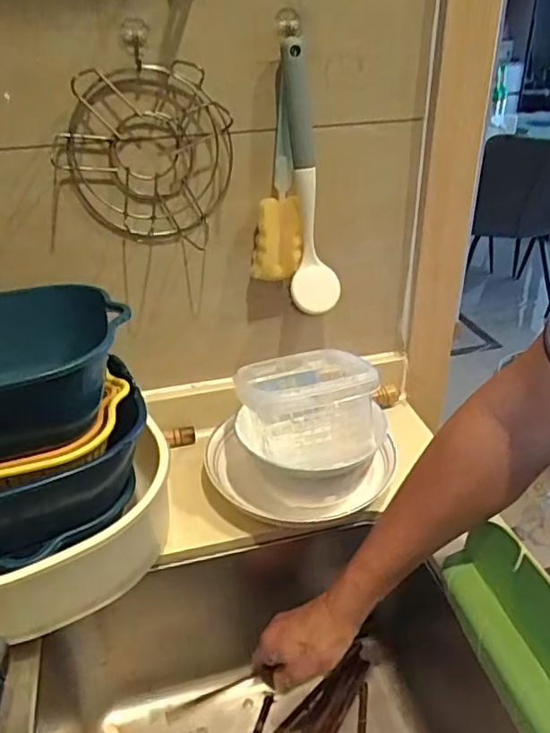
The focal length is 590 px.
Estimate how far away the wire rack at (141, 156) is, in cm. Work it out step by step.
Edges: (140, 61), (140, 243)
Real span parallel to the image plane ≈ 17.4 cm
Span in pixels = 243 − 61 = 182 px
Distance = focal length × real span ÷ span in pixels = 590 × 17.4 ÷ 182 = 56.4 cm
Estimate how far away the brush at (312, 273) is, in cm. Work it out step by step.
Edges: (281, 45), (322, 314)
Real span parallel to the image plane ≈ 27.4 cm
Span in pixels = √((322 − 281)² + (314 − 45)²) = 272 px
Distance = focal length × real span ÷ span in pixels = 590 × 27.4 ÷ 272 = 59.4 cm
